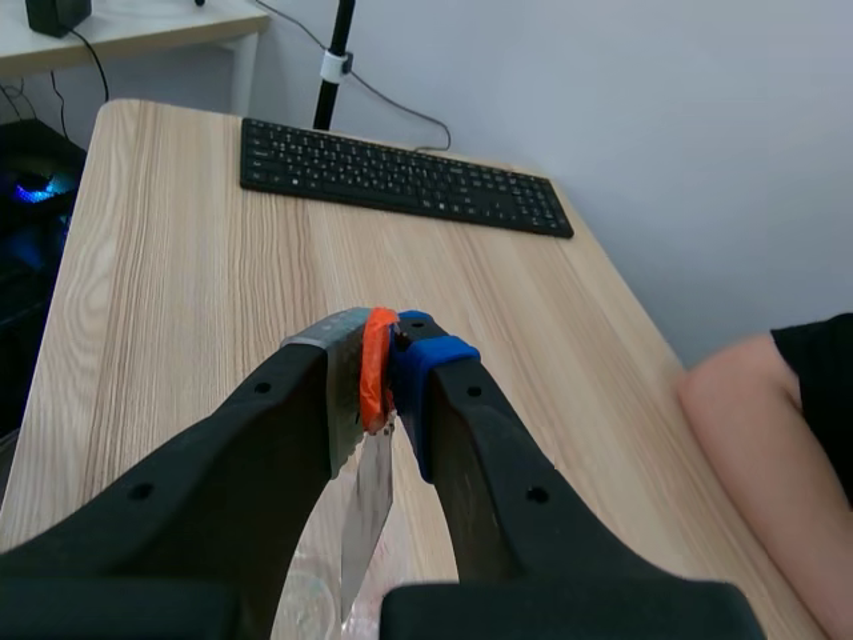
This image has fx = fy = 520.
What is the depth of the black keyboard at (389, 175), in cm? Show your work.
Physical span ≈ 40.9 cm
Opposite edges: (240, 153), (558, 202)
Span in pixels = √((558 - 240)² + (202 - 153)²) = 322 px
Depth = focal length · physical span / span in pixels = 520 · 40.9 / 322 = 66.0 cm
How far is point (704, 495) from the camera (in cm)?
46.0
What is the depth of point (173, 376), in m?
0.366
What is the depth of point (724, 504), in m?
0.461
